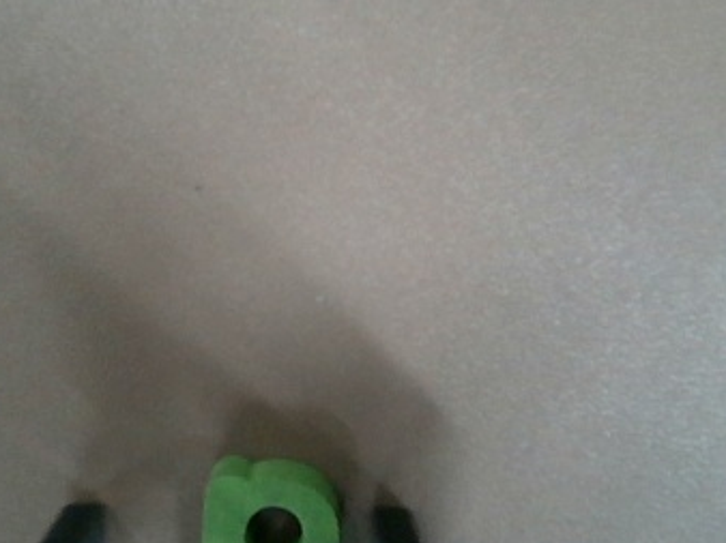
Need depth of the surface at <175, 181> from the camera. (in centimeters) The depth is 14 cm.
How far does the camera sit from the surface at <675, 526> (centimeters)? Maybe 16 cm.
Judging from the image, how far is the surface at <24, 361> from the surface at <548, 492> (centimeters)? Somewhere around 10 cm.
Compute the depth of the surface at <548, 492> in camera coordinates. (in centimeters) Looks like 16 cm.
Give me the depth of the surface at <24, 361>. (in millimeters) 143 mm or so.
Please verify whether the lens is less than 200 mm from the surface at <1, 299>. yep
